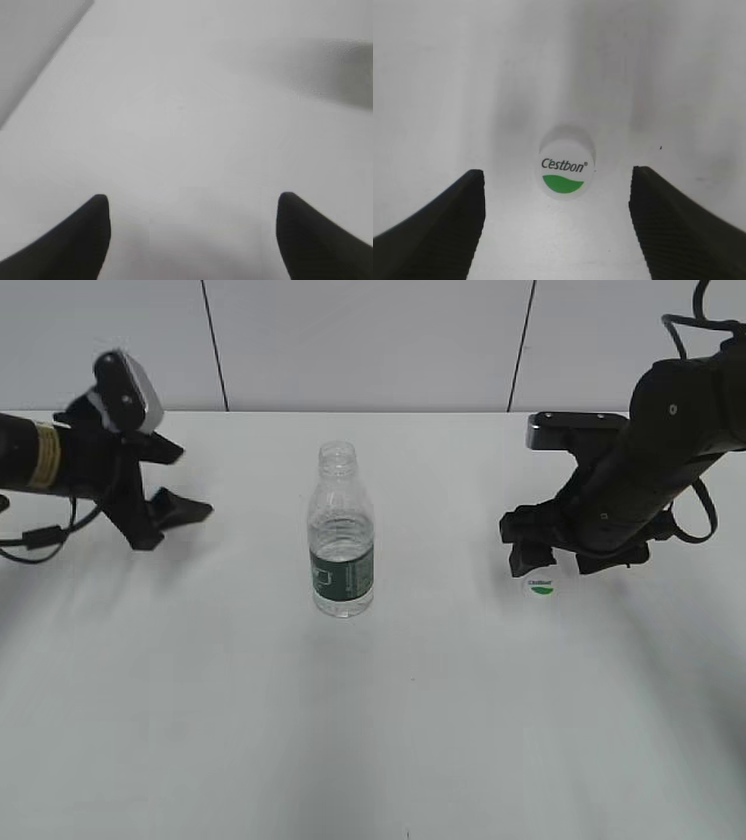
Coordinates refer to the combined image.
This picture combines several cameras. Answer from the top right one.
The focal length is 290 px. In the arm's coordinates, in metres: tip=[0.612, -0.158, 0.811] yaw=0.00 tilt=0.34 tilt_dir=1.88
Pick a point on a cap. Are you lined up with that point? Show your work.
Cap: pixel (566, 169)
Spot straight below the gripper: (560, 180)
Error right in the picture ~ 0.003 m
Error up in the picture ~ 0.005 m
Picture right, in the arm's axes = (cos(yaw), sin(yaw)) = (cos(0.00), sin(0.00)) = (1.000, 0.000)
Picture up, in the arm's axes = (-sin(yaw), cos(yaw)) = (0.000, 1.000)
Move = error right * picture right + error up * picture up = 0.003 * (1.000, 0.000) + 0.005 * (0.000, 1.000) = (0.003, 0.005) m
Goal = tip + move = (0.612, -0.158) + (0.003, 0.005) = (0.615, -0.153) m
Length of the move = sqrt(0.003**2 + 0.005**2) = 0.006 m
Lined up (within 0.02 m)? 0.006 < 0.02, so yes
